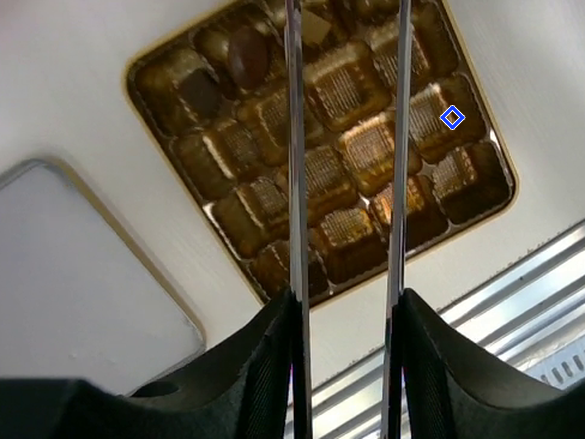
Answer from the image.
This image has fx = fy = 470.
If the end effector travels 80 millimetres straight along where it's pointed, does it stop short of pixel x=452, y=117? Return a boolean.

true

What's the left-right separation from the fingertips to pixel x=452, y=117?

69 millimetres right

